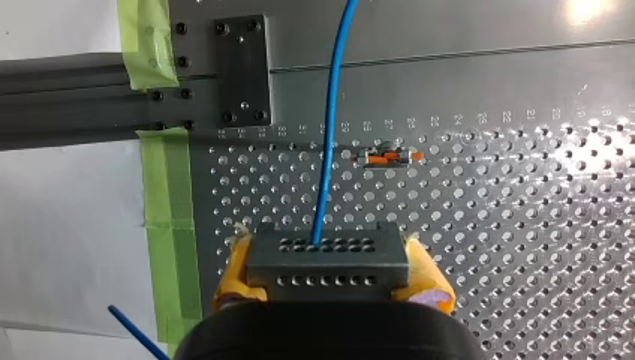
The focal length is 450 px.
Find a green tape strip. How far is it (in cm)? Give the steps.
Position in the image: (146, 20)
Opposite edges: (121, 46), (169, 40)
Apparent size = √((169 − 121)² + (46 − 40)²) = 48 px
True size ≈ 4.6 cm
Distance from the camera = focal length × true size ÷ apparent size = 450 × 4.6 ÷ 48 = 43.1 cm
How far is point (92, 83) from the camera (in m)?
0.455
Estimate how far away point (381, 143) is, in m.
0.411
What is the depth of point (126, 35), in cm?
43.1
